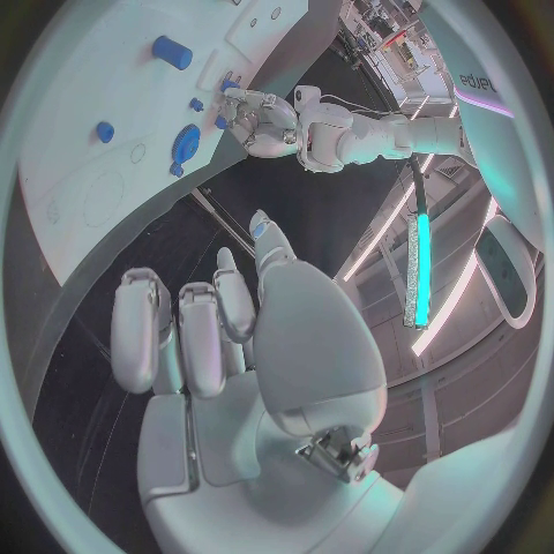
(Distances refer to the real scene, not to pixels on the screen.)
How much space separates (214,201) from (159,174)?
2.606ft

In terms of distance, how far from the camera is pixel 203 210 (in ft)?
2.71

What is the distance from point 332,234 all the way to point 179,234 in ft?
3.89

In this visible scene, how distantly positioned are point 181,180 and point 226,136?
0.17m

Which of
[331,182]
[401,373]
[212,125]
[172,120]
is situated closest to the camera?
[172,120]

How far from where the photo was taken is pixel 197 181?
39.8 centimetres

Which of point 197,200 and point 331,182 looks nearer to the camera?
point 197,200

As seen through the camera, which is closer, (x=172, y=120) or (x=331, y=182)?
(x=172, y=120)

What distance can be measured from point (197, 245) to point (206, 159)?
538 mm

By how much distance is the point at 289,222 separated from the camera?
1.22 metres

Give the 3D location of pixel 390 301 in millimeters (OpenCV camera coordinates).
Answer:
(2147, 364, 2320)

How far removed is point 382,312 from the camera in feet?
7.83

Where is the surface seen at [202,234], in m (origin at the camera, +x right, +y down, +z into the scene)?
(-0.404, -0.196, 0.847)

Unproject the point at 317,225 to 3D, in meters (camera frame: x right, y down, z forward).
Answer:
(0.390, -0.345, 1.254)

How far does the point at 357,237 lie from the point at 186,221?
4.573ft

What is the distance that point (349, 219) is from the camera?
1.25m

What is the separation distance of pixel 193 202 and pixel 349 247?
52.27 inches

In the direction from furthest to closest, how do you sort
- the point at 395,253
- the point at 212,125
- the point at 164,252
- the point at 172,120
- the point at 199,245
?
the point at 395,253, the point at 199,245, the point at 164,252, the point at 212,125, the point at 172,120

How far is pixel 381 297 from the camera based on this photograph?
2.41 meters

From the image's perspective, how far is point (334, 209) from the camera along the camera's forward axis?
1196mm

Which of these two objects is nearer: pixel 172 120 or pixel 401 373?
pixel 172 120

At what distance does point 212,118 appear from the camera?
0.24m

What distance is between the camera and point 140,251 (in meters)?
0.55
